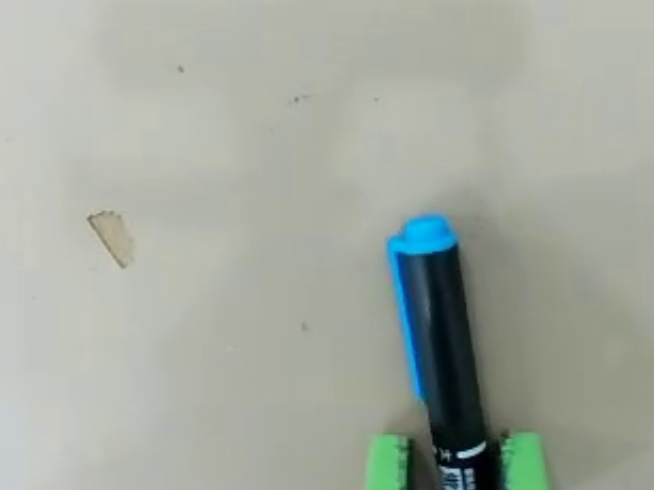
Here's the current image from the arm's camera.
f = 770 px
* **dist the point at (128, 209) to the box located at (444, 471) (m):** not visible
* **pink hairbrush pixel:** no pink hairbrush in view
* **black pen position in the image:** (450, 395)
